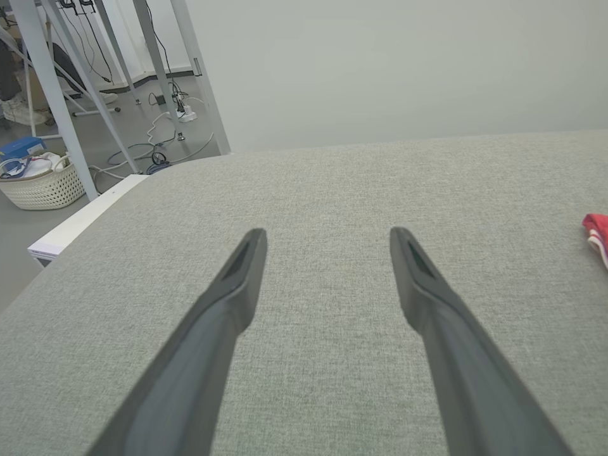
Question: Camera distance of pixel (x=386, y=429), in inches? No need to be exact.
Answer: 6 inches.

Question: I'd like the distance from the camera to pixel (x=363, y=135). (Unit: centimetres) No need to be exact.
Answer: 66 centimetres.

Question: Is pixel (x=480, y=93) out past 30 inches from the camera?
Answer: No.

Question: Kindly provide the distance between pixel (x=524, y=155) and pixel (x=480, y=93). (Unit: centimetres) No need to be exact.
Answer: 32 centimetres.

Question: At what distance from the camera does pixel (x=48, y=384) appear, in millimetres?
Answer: 210 millimetres.

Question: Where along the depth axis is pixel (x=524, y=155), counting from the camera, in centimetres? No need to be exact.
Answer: 33 centimetres.

